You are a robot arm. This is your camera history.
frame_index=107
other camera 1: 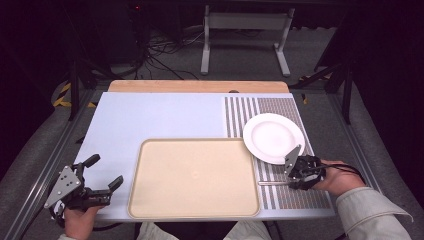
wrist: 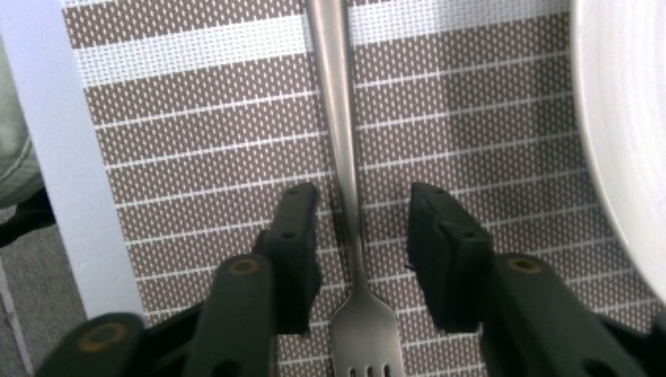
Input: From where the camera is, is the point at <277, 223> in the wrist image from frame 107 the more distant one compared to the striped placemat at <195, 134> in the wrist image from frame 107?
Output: no
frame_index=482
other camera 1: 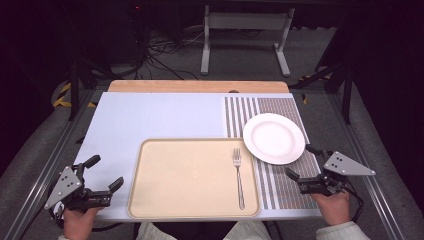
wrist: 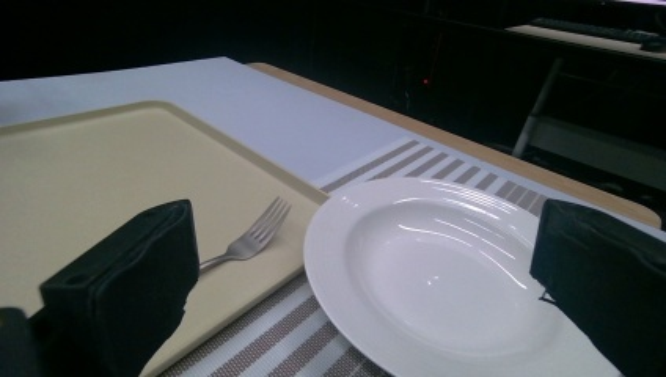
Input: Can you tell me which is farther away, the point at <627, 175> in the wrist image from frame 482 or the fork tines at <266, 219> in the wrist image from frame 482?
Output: point at <627, 175> in the wrist image from frame 482
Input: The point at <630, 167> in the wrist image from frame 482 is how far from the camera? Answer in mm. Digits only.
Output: 1286
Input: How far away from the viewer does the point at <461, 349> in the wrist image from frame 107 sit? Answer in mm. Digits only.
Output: 121
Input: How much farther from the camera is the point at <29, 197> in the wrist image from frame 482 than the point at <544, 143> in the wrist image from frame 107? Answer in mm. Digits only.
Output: 192
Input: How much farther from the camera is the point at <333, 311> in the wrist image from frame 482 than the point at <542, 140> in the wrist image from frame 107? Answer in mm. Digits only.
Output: 87
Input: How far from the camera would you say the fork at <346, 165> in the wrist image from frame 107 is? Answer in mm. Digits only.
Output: 105
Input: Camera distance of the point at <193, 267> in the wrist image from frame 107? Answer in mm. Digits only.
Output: 114
